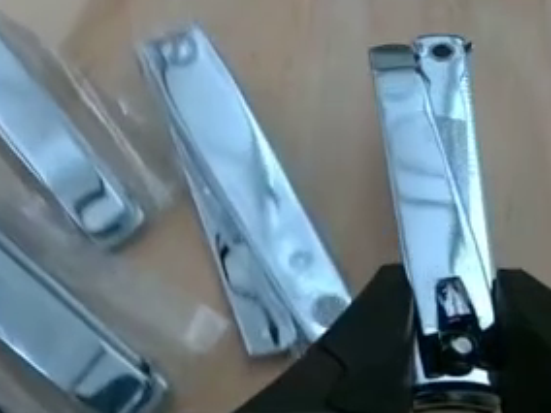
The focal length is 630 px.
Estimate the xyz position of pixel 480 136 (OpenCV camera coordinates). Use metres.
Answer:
(0.049, -0.017, 0.145)

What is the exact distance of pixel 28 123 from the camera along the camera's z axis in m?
0.149

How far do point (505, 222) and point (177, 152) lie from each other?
0.075 metres

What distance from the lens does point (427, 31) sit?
165 millimetres

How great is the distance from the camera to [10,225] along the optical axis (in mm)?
142

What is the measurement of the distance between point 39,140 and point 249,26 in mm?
60

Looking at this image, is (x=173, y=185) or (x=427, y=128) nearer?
(x=427, y=128)

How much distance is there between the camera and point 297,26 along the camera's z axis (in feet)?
0.556

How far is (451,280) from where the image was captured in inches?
3.81

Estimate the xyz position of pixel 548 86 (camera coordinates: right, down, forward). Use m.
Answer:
(0.070, -0.031, 0.151)

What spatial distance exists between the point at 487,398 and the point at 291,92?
0.092 meters

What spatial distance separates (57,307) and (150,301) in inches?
0.65

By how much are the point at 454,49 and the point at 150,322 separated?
8.1 centimetres

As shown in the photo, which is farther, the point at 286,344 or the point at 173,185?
the point at 173,185

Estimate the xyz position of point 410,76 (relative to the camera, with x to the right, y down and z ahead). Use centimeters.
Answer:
(2.7, -2.5, 12.0)

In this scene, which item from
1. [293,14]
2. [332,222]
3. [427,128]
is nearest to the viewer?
[427,128]

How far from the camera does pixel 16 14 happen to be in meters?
0.179

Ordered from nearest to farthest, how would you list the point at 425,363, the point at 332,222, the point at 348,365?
1. the point at 348,365
2. the point at 425,363
3. the point at 332,222

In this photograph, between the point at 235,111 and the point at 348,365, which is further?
the point at 235,111

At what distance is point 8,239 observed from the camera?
135 millimetres

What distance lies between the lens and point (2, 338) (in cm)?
12.4

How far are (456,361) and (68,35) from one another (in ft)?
0.436

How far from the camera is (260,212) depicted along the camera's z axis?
0.130 m
